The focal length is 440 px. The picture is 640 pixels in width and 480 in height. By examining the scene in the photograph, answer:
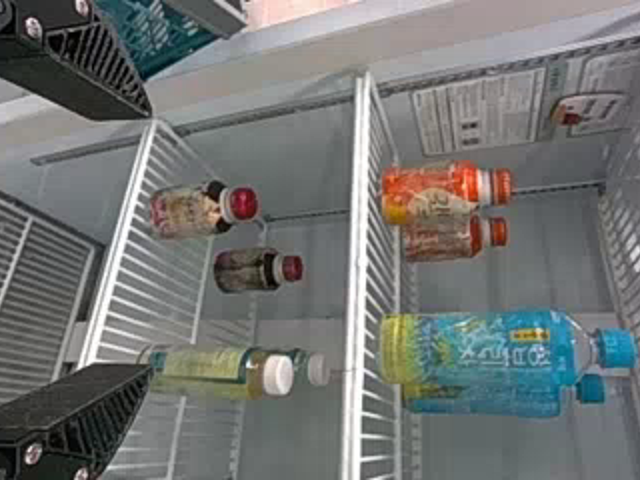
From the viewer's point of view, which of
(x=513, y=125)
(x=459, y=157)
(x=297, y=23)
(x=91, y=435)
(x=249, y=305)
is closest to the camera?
(x=91, y=435)

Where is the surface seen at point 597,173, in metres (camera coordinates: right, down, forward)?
(0.398, -0.097, 0.631)

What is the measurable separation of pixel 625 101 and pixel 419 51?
24.6cm

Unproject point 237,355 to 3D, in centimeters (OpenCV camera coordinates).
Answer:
(-8.9, 12.3, 46.3)

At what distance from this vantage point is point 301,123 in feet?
1.856

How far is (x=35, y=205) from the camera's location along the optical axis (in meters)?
0.837

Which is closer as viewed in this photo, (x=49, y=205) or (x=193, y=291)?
(x=193, y=291)

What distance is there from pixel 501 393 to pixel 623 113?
0.353m

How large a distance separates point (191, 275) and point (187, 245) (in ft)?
0.146

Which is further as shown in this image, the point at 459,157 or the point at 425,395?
the point at 459,157

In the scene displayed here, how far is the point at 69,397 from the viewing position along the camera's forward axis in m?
0.132

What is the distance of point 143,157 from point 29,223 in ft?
1.590

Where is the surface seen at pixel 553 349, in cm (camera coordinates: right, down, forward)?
(18.8, 8.8, 35.4)

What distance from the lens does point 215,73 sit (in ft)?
1.627

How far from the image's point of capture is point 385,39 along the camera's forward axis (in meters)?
0.443

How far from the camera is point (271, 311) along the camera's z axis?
0.773 metres

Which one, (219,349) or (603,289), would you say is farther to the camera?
(603,289)

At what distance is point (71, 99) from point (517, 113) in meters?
0.513

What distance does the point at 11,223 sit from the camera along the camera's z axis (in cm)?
81.4

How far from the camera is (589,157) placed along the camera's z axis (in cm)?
59.5

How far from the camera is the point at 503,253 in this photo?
69.0cm

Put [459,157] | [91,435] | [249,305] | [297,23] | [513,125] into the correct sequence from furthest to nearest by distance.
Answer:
[249,305] > [459,157] > [513,125] > [297,23] > [91,435]

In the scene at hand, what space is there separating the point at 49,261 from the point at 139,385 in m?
0.879
